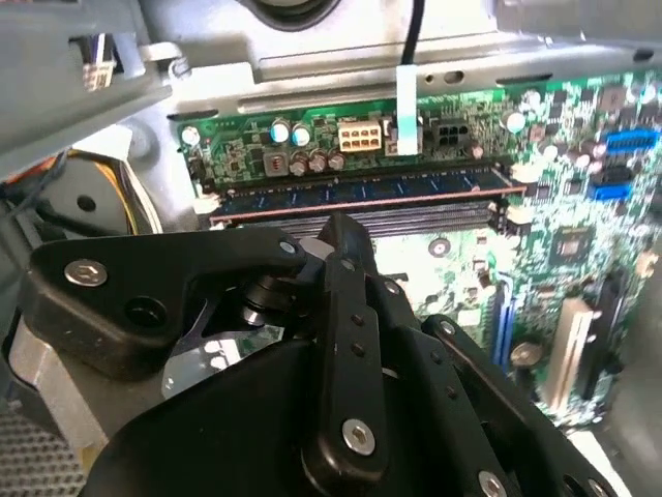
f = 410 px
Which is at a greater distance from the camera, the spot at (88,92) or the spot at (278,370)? the spot at (88,92)
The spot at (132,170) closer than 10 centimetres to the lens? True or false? false
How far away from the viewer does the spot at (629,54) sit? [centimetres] 18.2 centimetres
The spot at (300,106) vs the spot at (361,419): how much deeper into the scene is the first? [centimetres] 12.5 centimetres
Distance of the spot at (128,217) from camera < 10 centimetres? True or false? false
